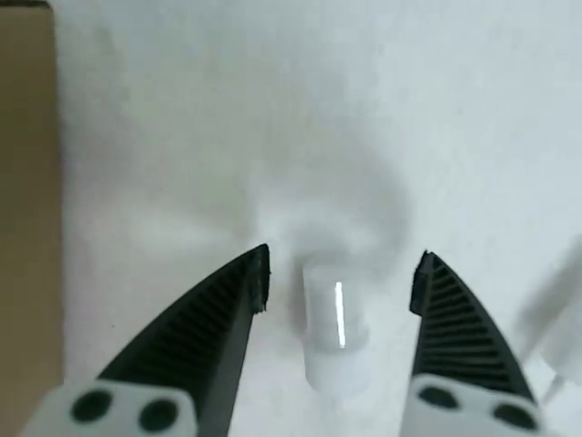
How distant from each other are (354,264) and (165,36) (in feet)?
0.363

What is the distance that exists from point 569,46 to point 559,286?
0.313ft

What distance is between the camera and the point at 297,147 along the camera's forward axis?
0.153 meters

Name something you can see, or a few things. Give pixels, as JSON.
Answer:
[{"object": "box wall", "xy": [26, 199]}]

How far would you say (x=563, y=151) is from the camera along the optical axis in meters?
0.151

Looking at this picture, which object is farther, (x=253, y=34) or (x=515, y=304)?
(x=515, y=304)

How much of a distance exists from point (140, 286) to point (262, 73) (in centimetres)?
10.0

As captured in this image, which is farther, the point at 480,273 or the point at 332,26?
the point at 480,273

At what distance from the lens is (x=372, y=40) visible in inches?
5.46

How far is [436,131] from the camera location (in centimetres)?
15.0

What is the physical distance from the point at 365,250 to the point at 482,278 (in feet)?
0.167

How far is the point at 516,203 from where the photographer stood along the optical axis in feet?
0.533

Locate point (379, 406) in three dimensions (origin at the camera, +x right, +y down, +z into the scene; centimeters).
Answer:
(4.3, 9.1, 20.5)

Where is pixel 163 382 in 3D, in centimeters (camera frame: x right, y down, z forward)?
(-2.6, 3.4, 8.6)

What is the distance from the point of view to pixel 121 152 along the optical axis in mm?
150

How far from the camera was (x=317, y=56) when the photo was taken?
14.0cm

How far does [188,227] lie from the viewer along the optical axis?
0.163 metres
